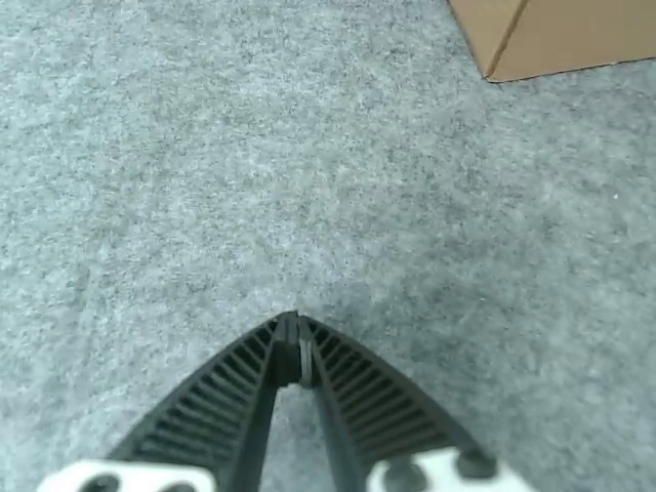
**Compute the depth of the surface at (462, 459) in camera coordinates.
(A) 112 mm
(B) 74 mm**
(B) 74 mm

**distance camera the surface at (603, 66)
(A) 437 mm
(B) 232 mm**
(B) 232 mm

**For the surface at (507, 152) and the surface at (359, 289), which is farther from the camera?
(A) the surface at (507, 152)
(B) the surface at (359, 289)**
(A) the surface at (507, 152)

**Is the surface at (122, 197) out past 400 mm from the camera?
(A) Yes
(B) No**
(B) No

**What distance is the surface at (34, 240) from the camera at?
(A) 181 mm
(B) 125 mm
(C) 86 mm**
(A) 181 mm

